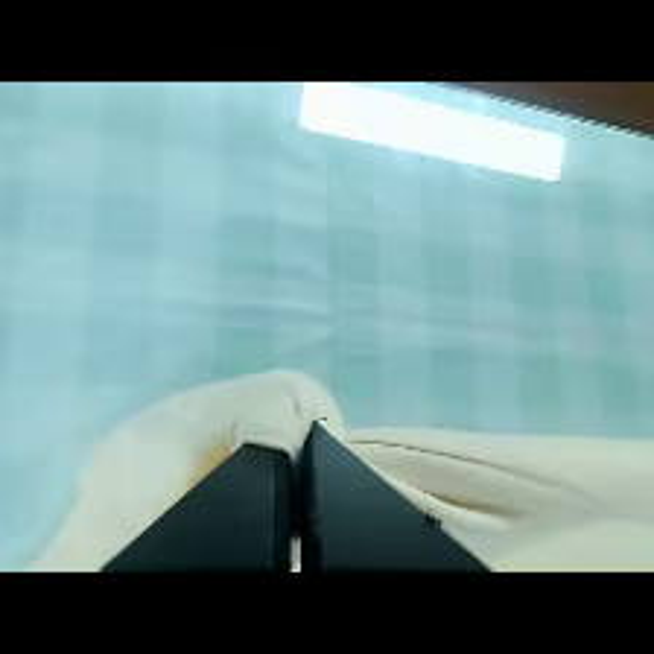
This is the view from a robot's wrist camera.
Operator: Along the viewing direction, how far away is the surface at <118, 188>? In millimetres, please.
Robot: Looks like 436 millimetres.
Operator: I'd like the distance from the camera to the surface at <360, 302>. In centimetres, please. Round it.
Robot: It's 48 centimetres away.
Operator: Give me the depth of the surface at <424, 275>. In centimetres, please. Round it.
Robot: Around 51 centimetres.
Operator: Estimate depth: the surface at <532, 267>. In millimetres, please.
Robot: Estimated at 551 millimetres.
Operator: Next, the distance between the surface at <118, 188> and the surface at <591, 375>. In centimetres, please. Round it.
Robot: Roughly 38 centimetres.
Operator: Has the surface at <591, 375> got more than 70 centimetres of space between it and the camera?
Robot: no
